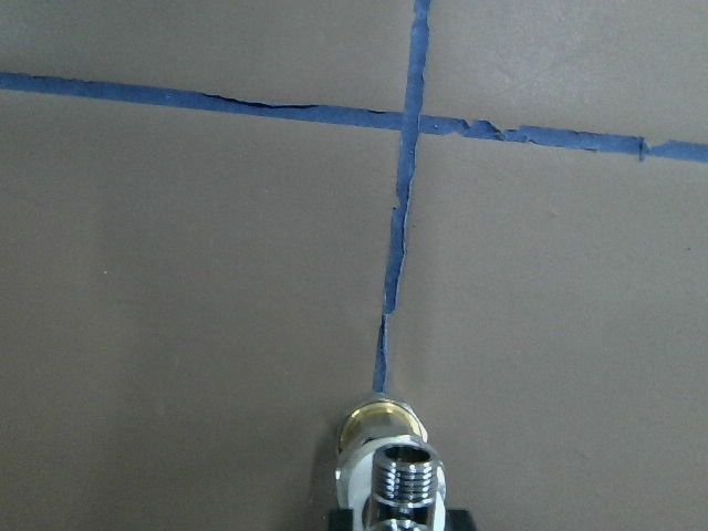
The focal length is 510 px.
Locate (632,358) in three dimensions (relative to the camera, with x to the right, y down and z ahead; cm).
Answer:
(14.7, 5.1, 27.2)

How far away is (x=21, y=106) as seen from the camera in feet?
0.944

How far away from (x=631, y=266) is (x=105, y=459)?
11.84 inches

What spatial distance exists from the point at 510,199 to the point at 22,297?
10.73 inches

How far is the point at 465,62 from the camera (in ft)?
0.929

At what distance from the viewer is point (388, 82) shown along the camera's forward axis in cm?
28.3

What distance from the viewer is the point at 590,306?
0.898 feet

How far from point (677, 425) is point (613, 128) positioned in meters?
0.162

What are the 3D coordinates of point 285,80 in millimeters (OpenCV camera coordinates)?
(-39, -102, 285)

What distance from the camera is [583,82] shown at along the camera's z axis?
0.281 meters

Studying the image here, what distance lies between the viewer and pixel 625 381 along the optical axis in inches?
10.67

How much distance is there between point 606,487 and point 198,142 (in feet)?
0.942

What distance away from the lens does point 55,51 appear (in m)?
0.289

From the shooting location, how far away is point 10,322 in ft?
0.919

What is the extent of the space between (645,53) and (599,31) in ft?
0.092

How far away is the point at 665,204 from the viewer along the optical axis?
276mm

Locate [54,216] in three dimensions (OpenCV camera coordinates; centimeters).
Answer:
(-16.7, -2.6, 28.3)

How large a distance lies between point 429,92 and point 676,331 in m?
0.185
